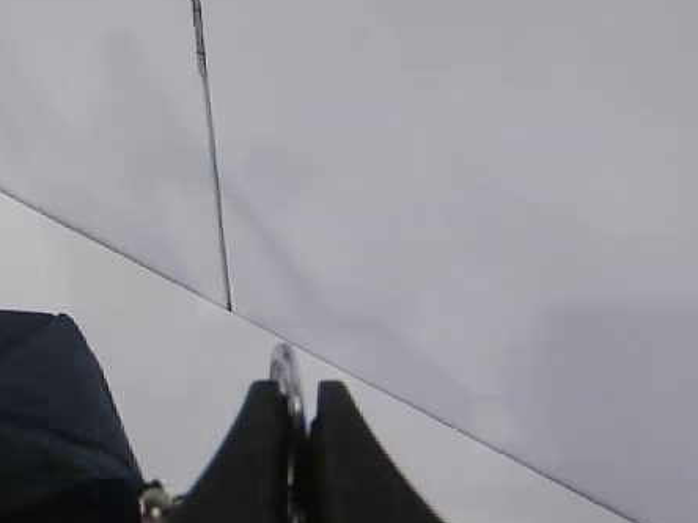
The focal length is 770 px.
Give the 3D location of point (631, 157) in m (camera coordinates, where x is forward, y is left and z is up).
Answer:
(0.289, -0.102, 0.038)

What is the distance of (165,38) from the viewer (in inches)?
15.17

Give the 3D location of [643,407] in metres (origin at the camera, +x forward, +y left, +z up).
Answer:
(0.356, -0.132, -0.066)

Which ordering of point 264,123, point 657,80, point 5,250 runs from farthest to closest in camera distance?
point 5,250 → point 264,123 → point 657,80

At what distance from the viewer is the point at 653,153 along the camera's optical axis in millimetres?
284

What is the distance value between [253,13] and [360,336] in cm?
19.0

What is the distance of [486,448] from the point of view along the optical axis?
0.433 meters

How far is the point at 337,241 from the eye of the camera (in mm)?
407

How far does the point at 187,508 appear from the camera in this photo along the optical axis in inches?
3.27

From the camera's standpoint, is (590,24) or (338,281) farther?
(338,281)

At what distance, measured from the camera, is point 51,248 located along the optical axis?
1.797ft

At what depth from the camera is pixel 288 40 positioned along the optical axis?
344 mm

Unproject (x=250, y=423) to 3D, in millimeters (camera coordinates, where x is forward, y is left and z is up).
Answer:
(104, 13, -22)

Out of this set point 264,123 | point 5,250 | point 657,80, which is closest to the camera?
point 657,80

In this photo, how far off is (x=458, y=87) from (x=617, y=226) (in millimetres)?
83

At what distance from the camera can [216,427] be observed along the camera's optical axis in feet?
1.430

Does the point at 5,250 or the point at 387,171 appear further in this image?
the point at 5,250

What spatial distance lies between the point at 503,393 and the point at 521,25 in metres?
0.196

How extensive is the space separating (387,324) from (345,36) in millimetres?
163

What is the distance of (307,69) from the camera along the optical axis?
0.348 m

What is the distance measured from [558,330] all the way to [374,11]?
163mm

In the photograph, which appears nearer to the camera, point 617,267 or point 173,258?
point 617,267

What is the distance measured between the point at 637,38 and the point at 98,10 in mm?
270
